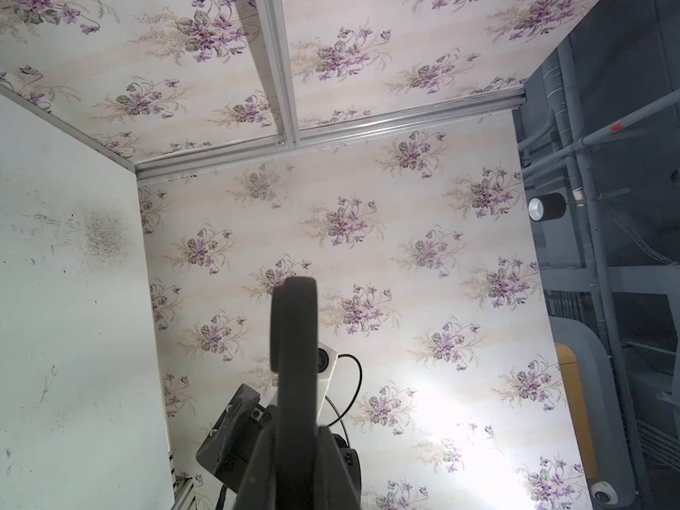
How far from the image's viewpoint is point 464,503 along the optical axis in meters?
0.797

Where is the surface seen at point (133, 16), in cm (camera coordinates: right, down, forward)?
(-27.7, -29.8, 39.1)

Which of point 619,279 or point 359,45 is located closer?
point 359,45

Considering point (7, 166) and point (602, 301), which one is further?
point (602, 301)

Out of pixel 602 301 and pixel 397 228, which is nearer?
pixel 397 228

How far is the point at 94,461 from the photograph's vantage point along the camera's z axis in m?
0.435

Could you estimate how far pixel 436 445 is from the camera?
805 mm

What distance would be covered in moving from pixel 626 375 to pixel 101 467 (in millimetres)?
2856

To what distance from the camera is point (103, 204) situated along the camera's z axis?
553 millimetres

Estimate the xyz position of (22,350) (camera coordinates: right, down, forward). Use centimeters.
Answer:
(-40.4, 11.4, 34.5)

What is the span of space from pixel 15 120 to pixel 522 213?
1.019 meters

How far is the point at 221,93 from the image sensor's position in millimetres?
585

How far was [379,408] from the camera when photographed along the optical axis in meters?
0.799

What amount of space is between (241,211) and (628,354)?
266.4 centimetres

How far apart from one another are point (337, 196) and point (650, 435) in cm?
262.8

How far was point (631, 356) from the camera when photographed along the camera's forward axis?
2.305 m

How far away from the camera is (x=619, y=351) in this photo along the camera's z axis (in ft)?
7.476

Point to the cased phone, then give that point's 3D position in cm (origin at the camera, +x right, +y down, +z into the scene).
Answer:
(292, 349), at (-1.3, 2.3, 8.3)
